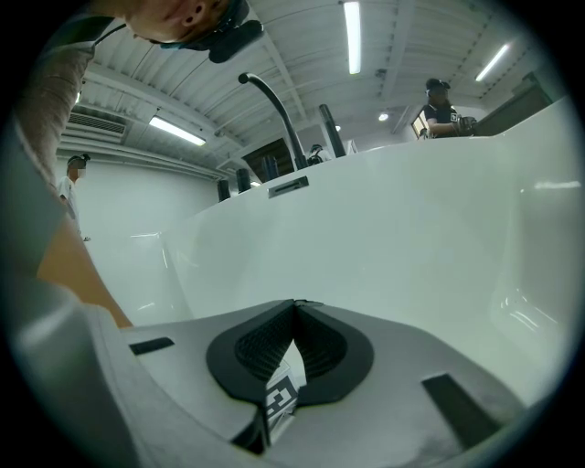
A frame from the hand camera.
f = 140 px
<question>Along the viewing direction, how far away is point x=314, y=276?
1) 19 cm 2) 11 cm 3) 32 cm</question>
<answer>3</answer>
<question>Let me know the depth of point x=240, y=249.
1) 39 cm 2) 19 cm 3) 10 cm</question>
<answer>1</answer>
<question>Depth to point x=410, y=211, please.
1) 35 cm 2) 24 cm</question>
<answer>2</answer>
<question>How far from the camera would you say point x=299, y=205 is?
1) 33 cm 2) 18 cm 3) 58 cm</question>
<answer>1</answer>
<question>Assess if point x=173, y=252 is at a larger distance from the camera than point x=171, y=227.
1) Yes 2) No</question>
<answer>2</answer>
